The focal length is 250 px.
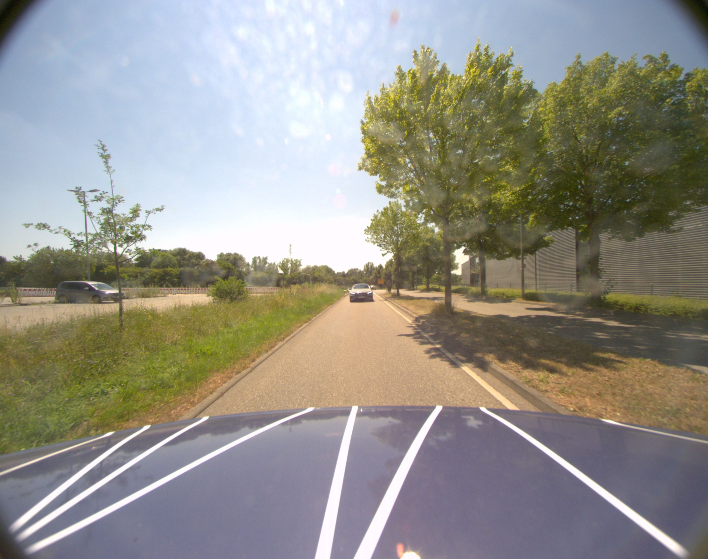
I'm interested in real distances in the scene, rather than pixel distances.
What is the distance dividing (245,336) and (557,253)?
105ft

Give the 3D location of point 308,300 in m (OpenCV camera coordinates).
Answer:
(-3.13, 1.21, 16.67)

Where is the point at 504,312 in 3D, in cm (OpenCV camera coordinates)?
(634, 129, 1059)

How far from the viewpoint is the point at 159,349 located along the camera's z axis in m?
5.25

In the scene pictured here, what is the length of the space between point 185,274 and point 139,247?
8567 cm

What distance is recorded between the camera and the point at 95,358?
14.4ft

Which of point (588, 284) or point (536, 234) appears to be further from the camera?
point (536, 234)

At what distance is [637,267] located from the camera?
18919 millimetres

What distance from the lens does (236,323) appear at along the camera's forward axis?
8.52 meters

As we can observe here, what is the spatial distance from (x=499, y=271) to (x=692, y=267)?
3190cm

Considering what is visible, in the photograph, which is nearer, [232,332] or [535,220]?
[232,332]

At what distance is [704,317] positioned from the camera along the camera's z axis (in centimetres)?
952

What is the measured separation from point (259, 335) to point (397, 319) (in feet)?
17.3

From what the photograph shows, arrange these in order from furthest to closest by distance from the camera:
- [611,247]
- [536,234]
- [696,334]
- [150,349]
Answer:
[611,247] > [536,234] > [696,334] > [150,349]

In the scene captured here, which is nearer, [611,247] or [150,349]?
[150,349]

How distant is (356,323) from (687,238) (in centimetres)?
2278

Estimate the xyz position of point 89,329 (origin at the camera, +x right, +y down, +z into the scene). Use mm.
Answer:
(-7261, 1279, 6791)

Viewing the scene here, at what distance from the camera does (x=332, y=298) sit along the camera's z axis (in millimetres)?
22761

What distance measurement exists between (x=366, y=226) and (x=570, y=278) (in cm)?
2122

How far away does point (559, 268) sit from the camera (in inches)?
1040

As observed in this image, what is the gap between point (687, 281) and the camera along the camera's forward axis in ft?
52.4

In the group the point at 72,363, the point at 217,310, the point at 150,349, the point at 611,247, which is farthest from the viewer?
the point at 611,247

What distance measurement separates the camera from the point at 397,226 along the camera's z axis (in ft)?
70.1
